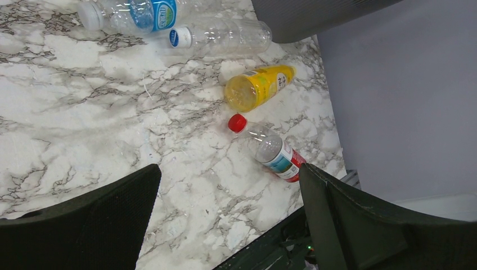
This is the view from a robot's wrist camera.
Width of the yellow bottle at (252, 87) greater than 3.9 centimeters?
Yep

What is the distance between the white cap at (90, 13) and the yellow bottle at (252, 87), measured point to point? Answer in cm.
24.6

